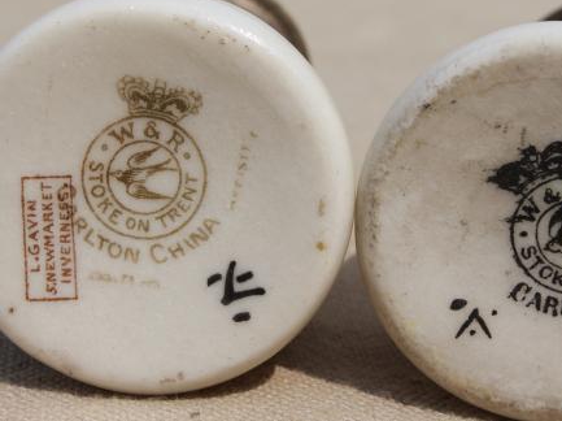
The actual distance between the crown emblem located at (534, 168) and the red rectangular retailer stamp located at (48, 238) is close to 2 inches.
